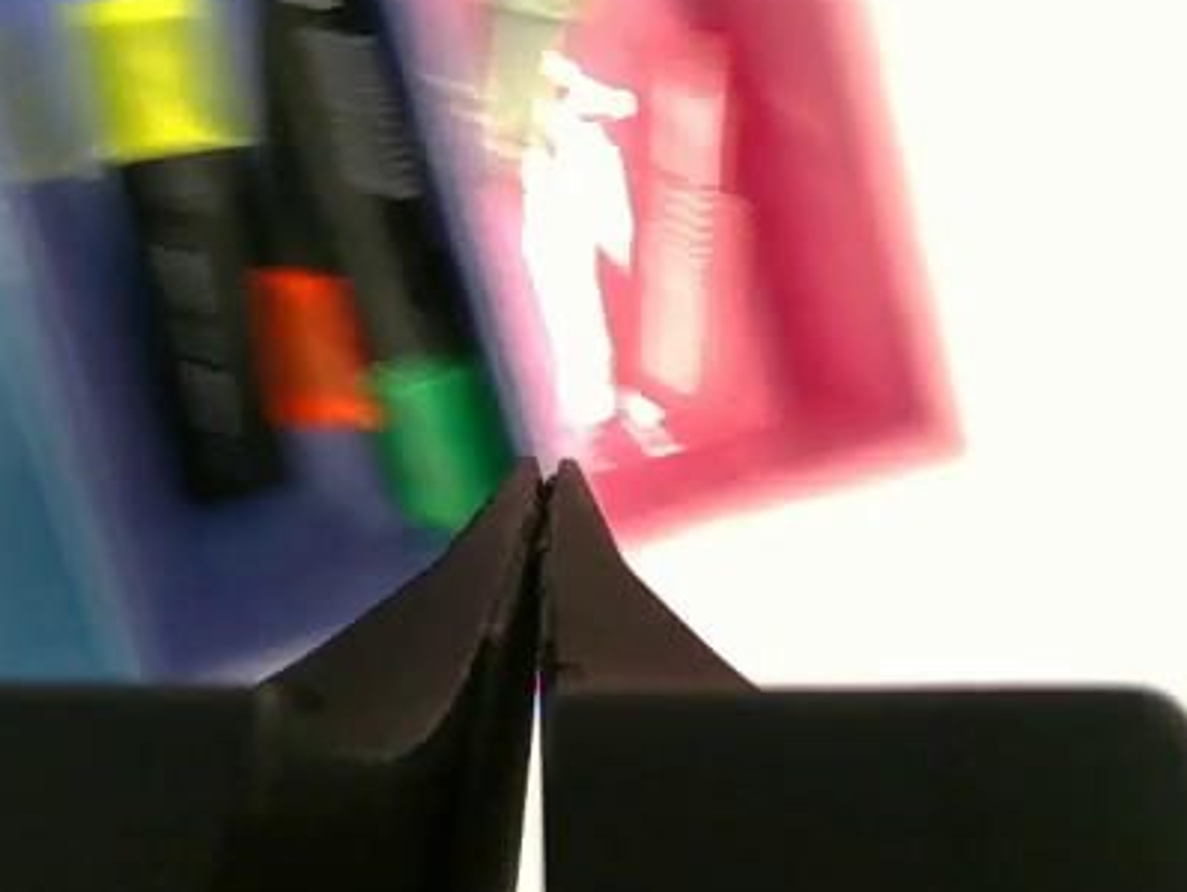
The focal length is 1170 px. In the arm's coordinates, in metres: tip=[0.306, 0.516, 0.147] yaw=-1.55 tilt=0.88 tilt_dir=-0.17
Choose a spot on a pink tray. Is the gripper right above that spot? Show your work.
Pink tray: pixel (839, 192)
Going straight down, the gripper lands at: (460, 418)
Gap right in the picture: about 0.071 m
Gap up in the picture: about 0.047 m
Picture right, in the arm's axes = (cos(yaw), sin(yaw)) = (cos(-1.55), sin(-1.55)) = (0.021, -1.000)
Picture up, in the arm's axes = (-sin(yaw), cos(yaw)) = (1.000, 0.021)
Move = gap right * picture right + gap up * picture up = 0.071 * (0.021, -1.000) + 0.047 * (1.000, 0.021) = (0.048, -0.070) m
New position = tip + move = (0.306, 0.516) + (0.048, -0.070) = (0.354, 0.446) m
Distance to move = sqrt(0.048^2 + (-0.070)^2) = 0.085 m
Lined up (within 0.02 m)? 0.085 >= 0.02, so no
